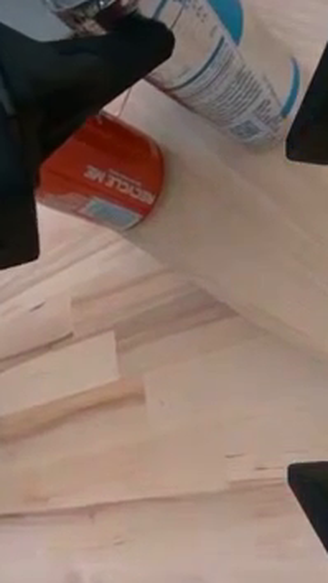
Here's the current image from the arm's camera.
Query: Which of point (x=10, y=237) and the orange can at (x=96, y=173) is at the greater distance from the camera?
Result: the orange can at (x=96, y=173)
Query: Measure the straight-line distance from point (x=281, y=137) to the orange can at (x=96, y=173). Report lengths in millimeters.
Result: 106 mm
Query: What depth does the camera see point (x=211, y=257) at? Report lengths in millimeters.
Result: 324 mm
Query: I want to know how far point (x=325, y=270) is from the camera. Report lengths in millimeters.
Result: 270 mm
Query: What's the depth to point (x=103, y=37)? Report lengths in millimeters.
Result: 220 mm
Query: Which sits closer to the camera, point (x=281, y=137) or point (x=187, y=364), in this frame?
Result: point (x=281, y=137)
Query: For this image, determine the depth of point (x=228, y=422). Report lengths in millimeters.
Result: 347 mm
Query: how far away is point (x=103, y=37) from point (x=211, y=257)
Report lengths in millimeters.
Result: 140 mm
